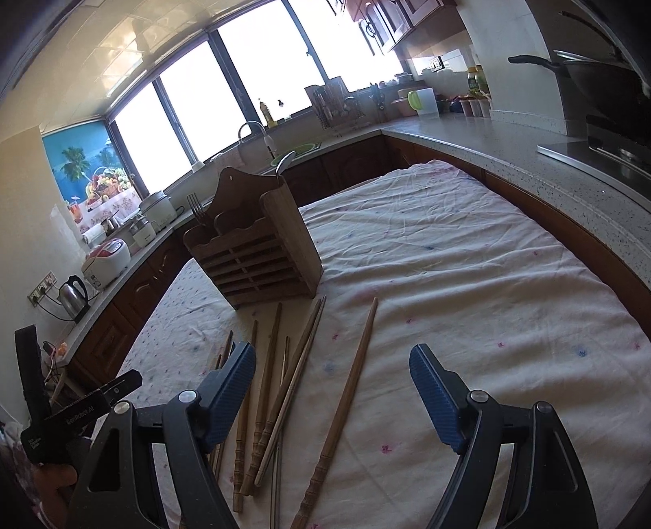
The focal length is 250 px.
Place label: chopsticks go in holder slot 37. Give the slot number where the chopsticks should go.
Slot 37
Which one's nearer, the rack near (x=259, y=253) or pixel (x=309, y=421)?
pixel (x=309, y=421)
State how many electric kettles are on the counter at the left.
There is one electric kettle.
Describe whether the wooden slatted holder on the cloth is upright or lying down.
Tilted, lying over
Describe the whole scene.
A kitchen is seen past dark gripper jaws, with several chopsticks and a brown slatted holder on a pale, wrinkled cloth. A counter with wooden cabinets below runs around the cloth, holding a kettle, cookware and other kitchen items. Bright windows line the back wall, and a colourful picture hangs at the left.
